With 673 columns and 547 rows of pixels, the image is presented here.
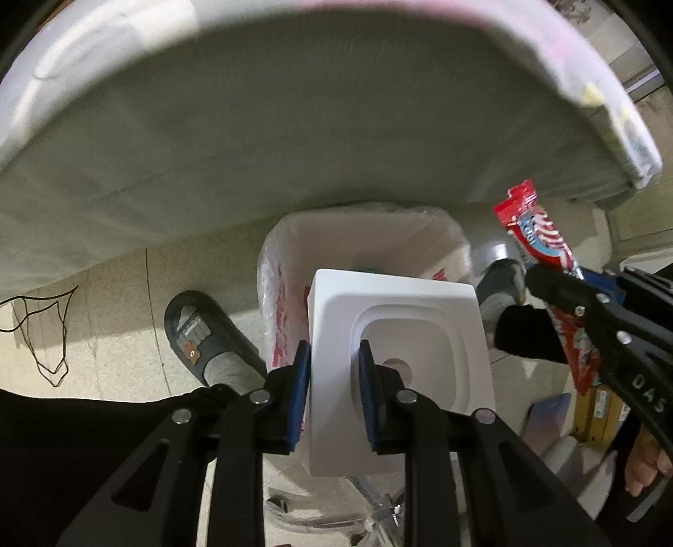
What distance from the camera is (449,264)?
0.290 meters

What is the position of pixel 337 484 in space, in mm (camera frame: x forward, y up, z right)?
(436, -439, 8)

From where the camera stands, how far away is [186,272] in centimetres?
43.5

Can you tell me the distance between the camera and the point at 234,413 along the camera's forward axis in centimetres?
6.8

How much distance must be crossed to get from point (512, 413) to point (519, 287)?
0.365 meters

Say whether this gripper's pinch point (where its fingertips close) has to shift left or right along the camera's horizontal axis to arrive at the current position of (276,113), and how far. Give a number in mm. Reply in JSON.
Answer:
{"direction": "left", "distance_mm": 28}

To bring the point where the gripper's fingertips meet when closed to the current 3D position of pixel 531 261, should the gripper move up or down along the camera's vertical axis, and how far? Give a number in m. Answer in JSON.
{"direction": "up", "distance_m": 0.046}

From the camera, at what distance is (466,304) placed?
12.9cm

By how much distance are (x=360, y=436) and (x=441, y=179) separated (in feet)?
0.784

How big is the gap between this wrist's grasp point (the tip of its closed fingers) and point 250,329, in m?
0.351

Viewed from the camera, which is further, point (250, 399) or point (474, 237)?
point (474, 237)

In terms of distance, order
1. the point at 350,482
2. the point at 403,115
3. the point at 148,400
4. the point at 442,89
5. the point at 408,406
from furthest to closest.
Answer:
1. the point at 148,400
2. the point at 350,482
3. the point at 403,115
4. the point at 442,89
5. the point at 408,406

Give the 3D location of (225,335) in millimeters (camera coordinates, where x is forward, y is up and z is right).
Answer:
(385, -85, -174)

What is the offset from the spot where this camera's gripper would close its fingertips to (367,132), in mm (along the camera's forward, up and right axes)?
(9, 127, 21)

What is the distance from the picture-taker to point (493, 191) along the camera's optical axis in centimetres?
27.4

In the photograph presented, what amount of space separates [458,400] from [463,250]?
20.2 centimetres

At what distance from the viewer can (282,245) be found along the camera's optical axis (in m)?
0.257

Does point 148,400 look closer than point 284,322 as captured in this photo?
No

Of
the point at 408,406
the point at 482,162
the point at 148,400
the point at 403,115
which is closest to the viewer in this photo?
the point at 408,406

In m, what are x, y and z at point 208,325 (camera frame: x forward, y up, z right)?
(0.372, -0.067, -0.198)

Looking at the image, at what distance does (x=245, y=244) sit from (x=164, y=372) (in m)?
0.308

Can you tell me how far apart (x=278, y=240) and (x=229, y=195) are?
0.074m

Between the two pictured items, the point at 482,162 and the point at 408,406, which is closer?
the point at 408,406

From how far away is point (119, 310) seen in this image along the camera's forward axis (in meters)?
0.405

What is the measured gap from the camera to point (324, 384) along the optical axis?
0.098m

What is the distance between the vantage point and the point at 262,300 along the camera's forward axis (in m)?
0.235

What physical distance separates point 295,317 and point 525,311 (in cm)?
40.9
